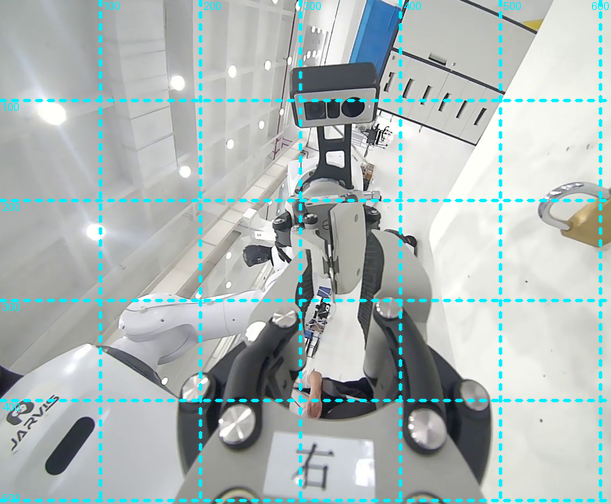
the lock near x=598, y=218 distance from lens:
15 cm
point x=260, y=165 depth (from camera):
627 cm
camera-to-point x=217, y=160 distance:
491 cm
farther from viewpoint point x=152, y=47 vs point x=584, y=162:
point x=152, y=47
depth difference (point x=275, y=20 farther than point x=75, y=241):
154 cm
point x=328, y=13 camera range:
495 cm
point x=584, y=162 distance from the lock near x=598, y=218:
9 cm
